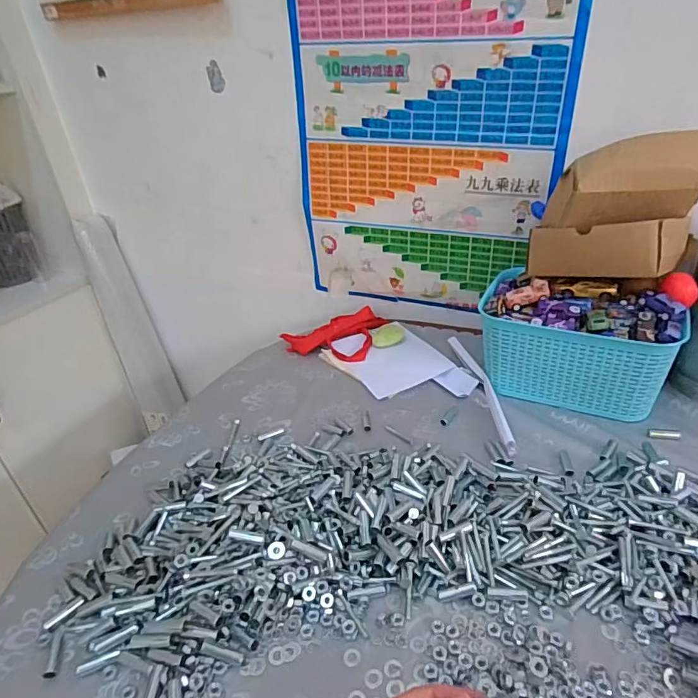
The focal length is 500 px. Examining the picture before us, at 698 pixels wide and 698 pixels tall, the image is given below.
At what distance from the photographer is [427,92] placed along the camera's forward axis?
81.3 cm

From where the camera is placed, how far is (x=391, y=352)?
903 millimetres

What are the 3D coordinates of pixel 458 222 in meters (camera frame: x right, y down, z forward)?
(0.200, -0.225, 0.889)

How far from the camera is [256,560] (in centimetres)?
51.3

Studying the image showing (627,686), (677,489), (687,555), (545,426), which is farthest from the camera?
(545,426)

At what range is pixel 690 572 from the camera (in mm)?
467

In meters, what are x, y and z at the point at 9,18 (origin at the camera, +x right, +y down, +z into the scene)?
(-0.677, -0.660, 1.068)

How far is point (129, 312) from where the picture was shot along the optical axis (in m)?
1.342

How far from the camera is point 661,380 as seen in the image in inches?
25.89

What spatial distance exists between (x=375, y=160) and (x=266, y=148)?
0.235 meters

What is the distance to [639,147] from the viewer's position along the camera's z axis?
2.009 ft

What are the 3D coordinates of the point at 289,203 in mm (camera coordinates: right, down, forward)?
(-117, -295, 1032)

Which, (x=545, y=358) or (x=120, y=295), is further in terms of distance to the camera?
(x=120, y=295)

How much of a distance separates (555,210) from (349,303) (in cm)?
51.0

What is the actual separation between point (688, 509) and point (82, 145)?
132.7 cm

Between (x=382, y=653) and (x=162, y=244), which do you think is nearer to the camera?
(x=382, y=653)

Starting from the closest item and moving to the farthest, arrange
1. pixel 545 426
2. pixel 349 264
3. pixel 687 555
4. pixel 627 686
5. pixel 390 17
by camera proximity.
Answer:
pixel 627 686 < pixel 687 555 < pixel 545 426 < pixel 390 17 < pixel 349 264

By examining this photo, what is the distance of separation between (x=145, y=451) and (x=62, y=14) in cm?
87.4

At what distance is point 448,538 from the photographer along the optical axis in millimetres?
519

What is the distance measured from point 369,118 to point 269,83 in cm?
20.0

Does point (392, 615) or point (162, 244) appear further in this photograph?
point (162, 244)

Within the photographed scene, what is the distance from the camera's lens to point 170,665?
45.6 centimetres

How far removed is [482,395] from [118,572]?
1.769 feet
